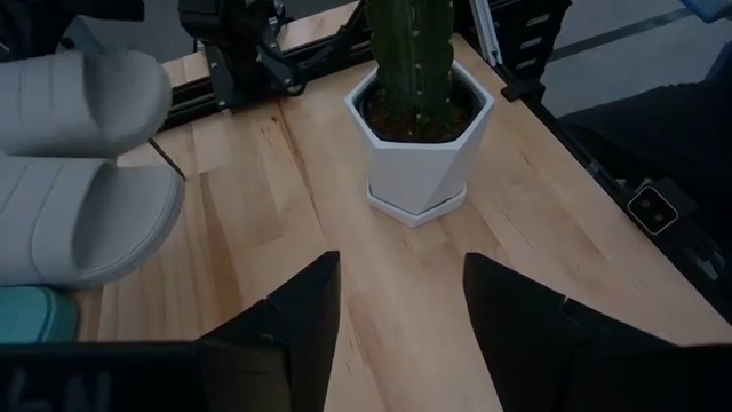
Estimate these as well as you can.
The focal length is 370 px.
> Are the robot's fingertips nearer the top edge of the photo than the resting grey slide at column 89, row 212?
No.
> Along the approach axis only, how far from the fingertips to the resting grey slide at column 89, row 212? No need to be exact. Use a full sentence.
Looking down the gripper's axis, the fingertips are behind the resting grey slide at column 89, row 212 by 17 cm.
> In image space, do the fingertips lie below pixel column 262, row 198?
Yes.
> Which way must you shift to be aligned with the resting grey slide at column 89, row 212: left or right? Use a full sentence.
The lateral correction needed for the resting grey slide at column 89, row 212 is to the left.
